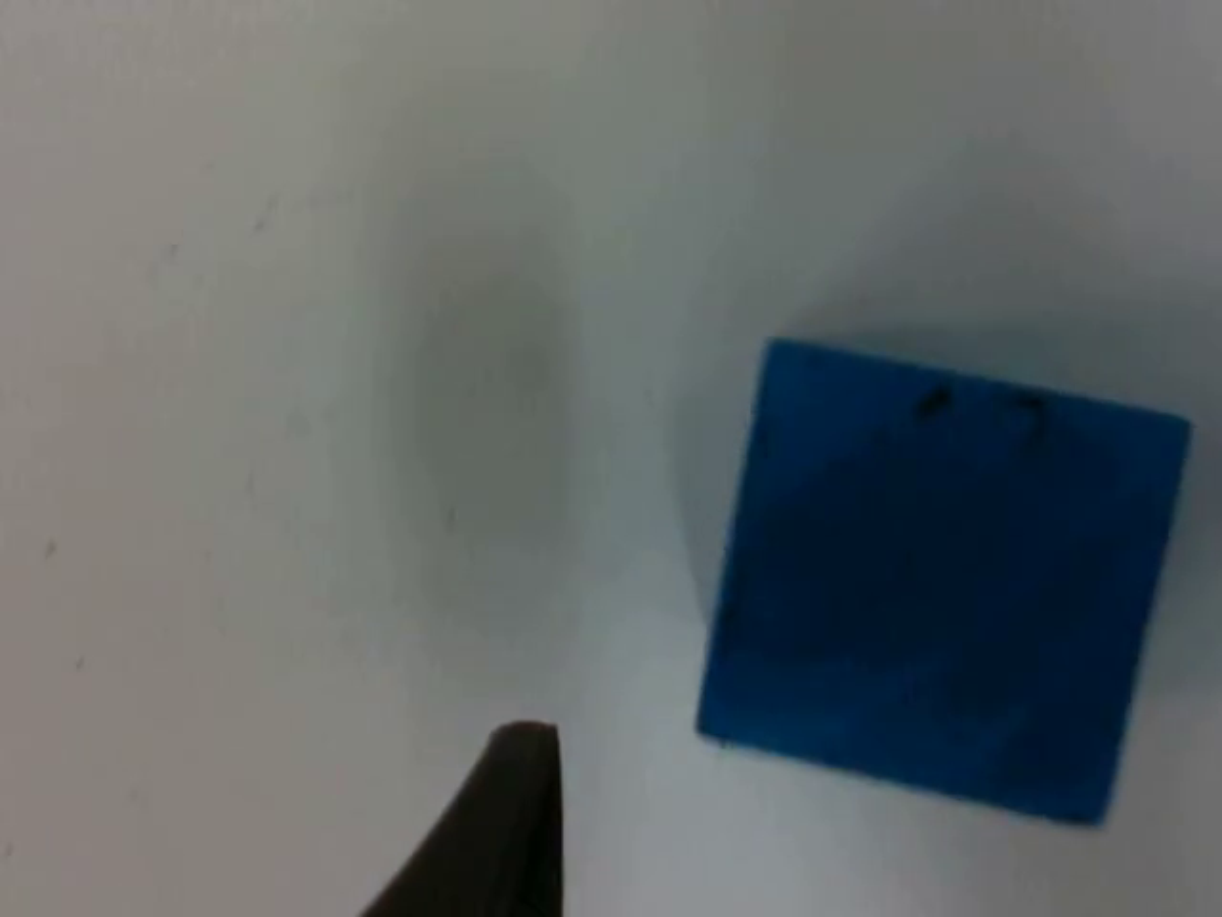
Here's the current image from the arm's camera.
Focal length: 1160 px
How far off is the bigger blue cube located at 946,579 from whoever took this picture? 12.9 cm
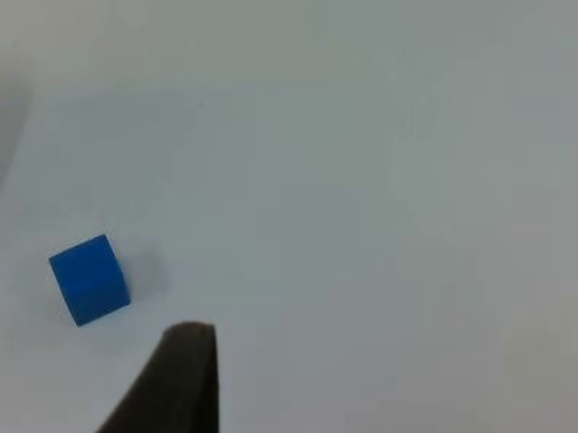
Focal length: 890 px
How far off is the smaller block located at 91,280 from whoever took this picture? 42.5 cm
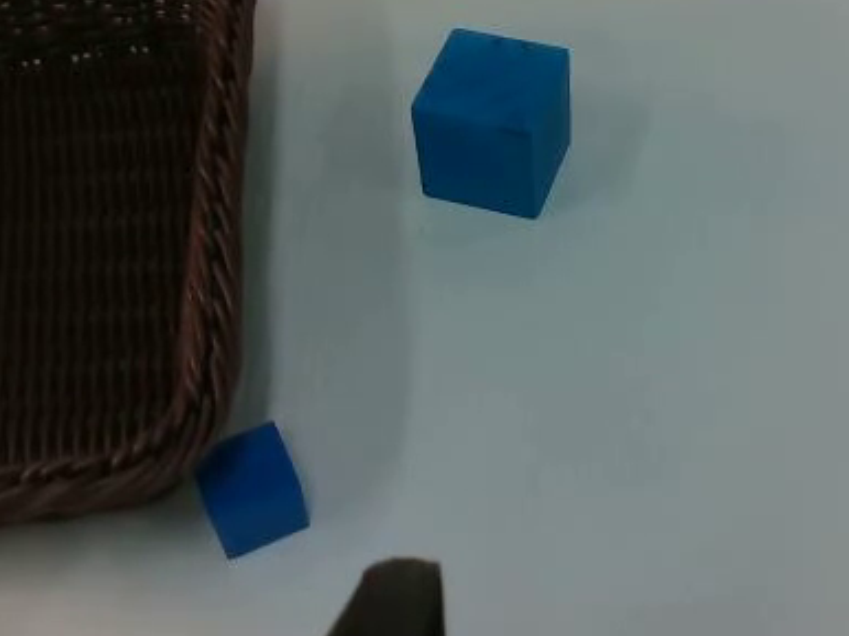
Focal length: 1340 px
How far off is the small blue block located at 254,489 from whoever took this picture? 42.4 cm
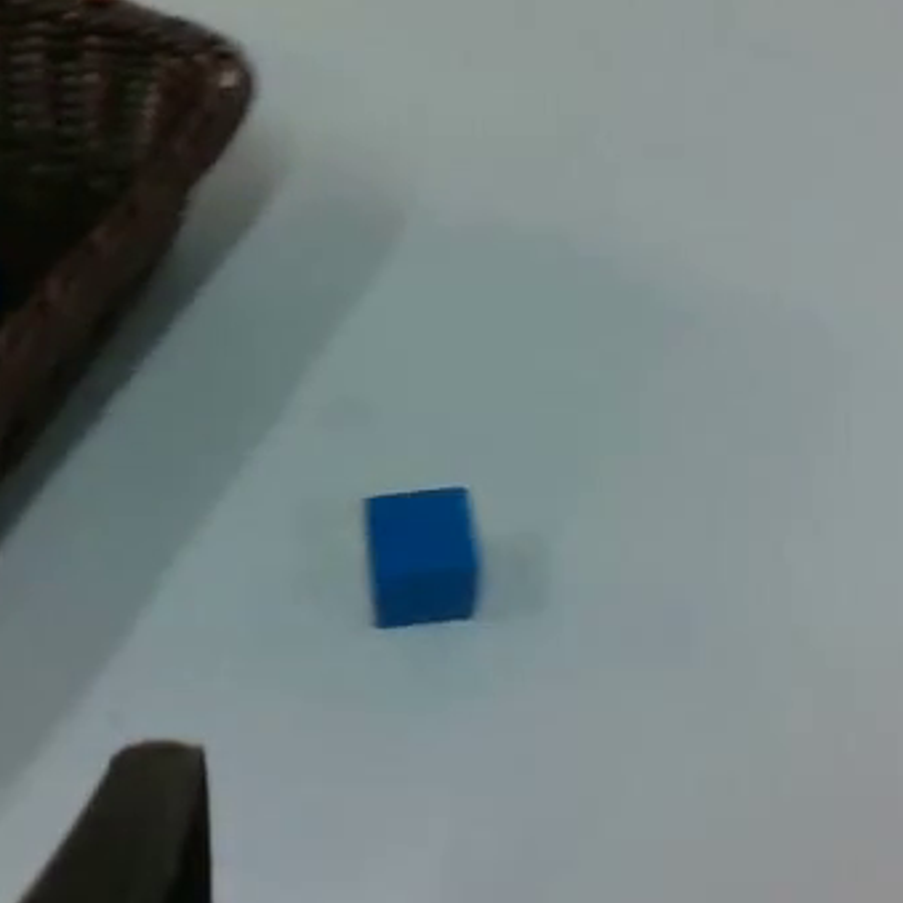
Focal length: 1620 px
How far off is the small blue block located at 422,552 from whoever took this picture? 44.0 cm
